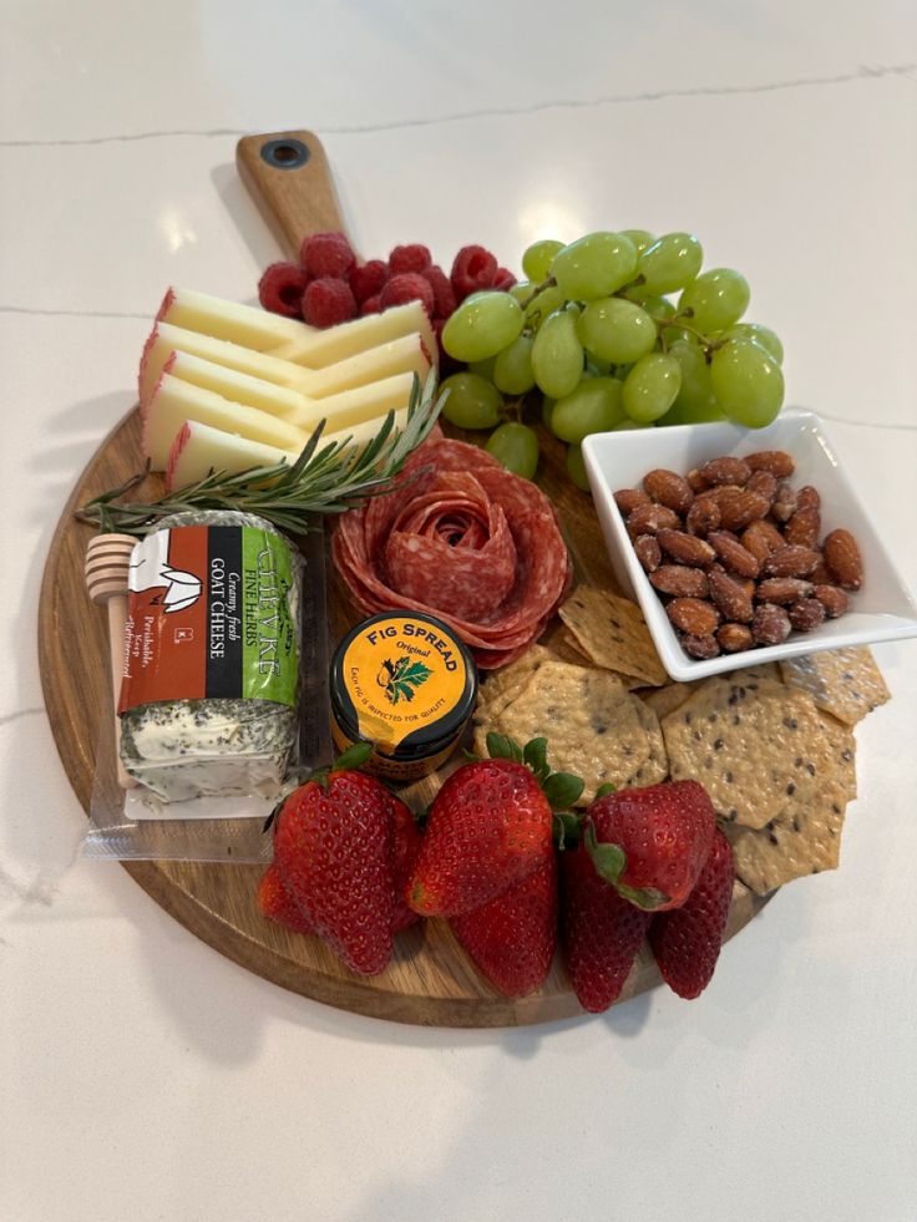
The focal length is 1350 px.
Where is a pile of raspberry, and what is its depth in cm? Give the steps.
Pixel: (373, 280)
Endpoints: (258, 285), (515, 278)
Span in pixels = √((515 − 258)² + (285 − 278)²) = 257 px
Actual span ≈ 10.2 cm
Depth = focal length × actual span ÷ span in pixels = 1350 × 10.2 ÷ 257 = 53.6 cm
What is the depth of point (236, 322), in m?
0.514
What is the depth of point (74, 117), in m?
0.639
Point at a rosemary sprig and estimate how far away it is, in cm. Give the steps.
Pixel: (283, 481)
Endpoints: (81, 521), (432, 426)
Span in pixels = √((432 − 81)² + (521 − 426)²) = 364 px
Actual span ≈ 12.8 cm
Depth = focal length × actual span ÷ span in pixels = 1350 × 12.8 ÷ 364 = 47.5 cm
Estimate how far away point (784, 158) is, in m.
0.688
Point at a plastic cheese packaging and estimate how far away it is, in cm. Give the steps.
Pixel: (211, 659)
Endpoints: (206, 796), (218, 512)
Span in pixels = √((218 − 206)² + (796 − 512)²) = 284 px
Actual span ≈ 9.0 cm
Depth = focal length × actual span ÷ span in pixels = 1350 × 9.0 ÷ 284 = 42.8 cm
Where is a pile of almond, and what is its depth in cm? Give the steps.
Pixel: (739, 552)
Endpoints: (614, 495), (846, 602)
Span in pixels = √((846 − 614)² + (602 − 495)²) = 255 px
Actual span ≈ 8.8 cm
Depth = focal length × actual span ÷ span in pixels = 1350 × 8.8 ÷ 255 = 46.6 cm
